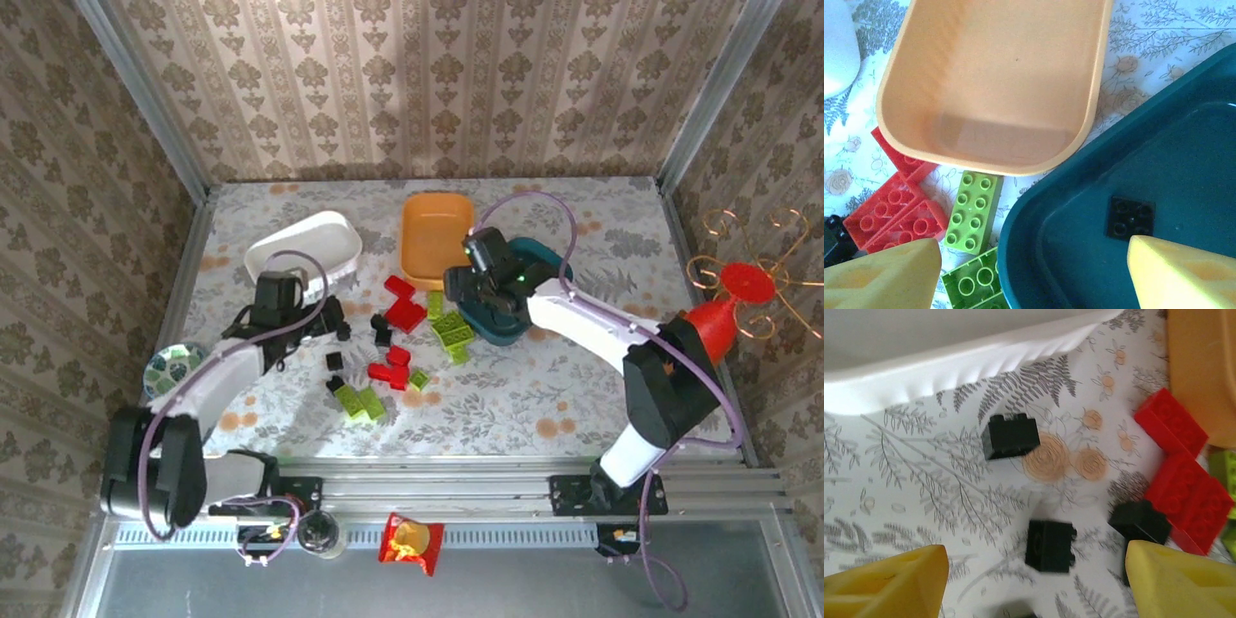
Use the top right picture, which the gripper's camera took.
the orange tub at (998, 77) in-plane TCP correction - left: 3.3 cm; up: 3.5 cm
the teal tub at (1036, 244) L-R distance from jaws - right: 0.3 cm
measured depth of the orange tub at (998, 77) - 24.9 cm
